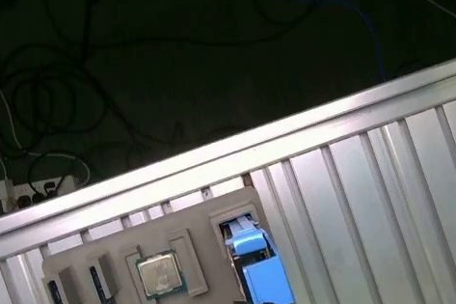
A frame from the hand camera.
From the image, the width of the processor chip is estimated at 0.034 m.
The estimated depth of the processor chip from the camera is 0.336 m.
